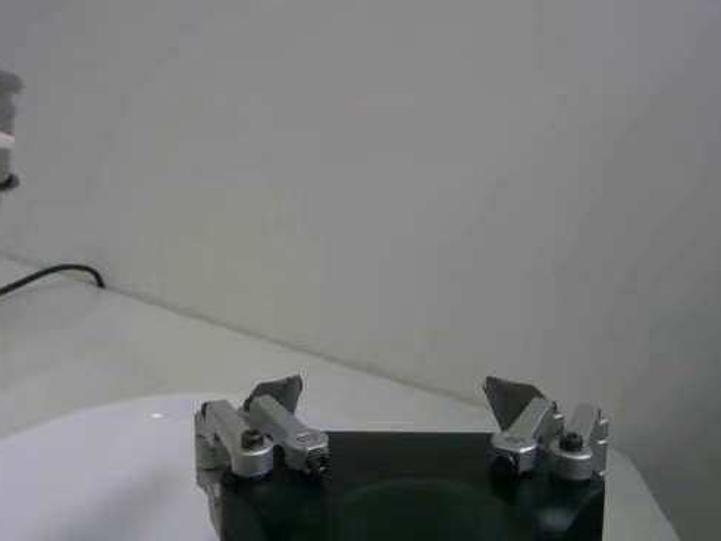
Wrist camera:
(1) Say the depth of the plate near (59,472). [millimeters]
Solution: 276 mm
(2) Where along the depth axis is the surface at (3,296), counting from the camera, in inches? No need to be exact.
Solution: 21 in
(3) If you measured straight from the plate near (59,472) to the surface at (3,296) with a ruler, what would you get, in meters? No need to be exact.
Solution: 0.34 m
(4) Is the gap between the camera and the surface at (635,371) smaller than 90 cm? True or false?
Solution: true
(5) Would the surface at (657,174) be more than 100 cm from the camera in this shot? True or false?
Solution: false
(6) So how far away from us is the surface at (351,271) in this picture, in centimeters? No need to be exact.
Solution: 53 cm
